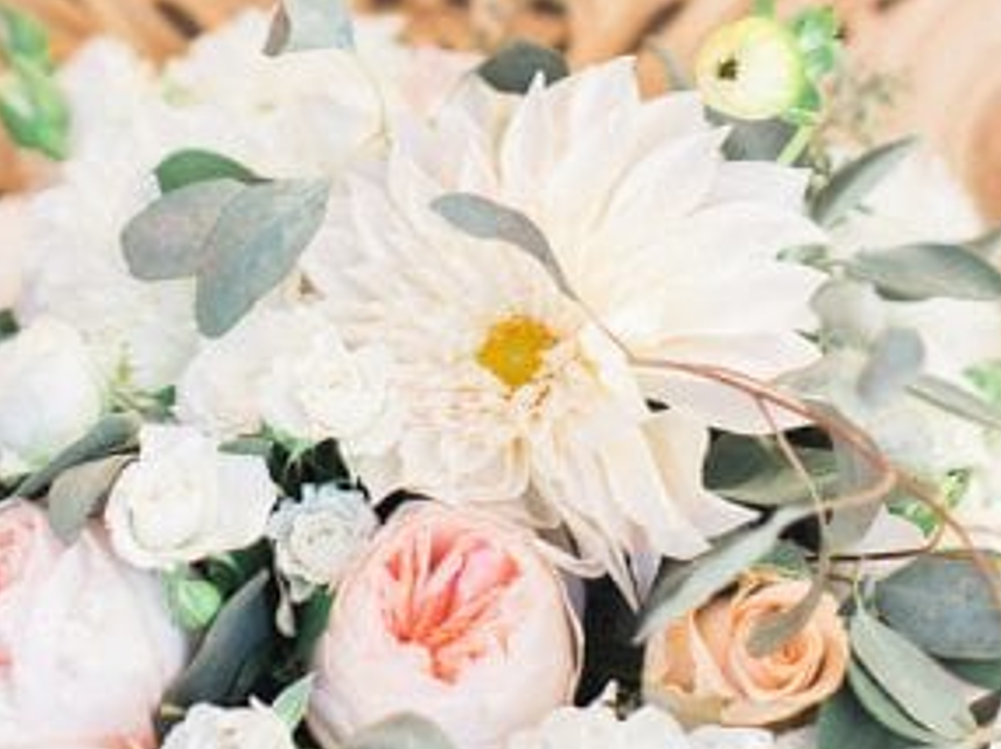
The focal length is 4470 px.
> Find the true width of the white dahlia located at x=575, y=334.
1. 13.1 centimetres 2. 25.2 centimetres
1.
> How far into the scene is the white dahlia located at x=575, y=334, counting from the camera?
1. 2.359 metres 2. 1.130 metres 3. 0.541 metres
2.
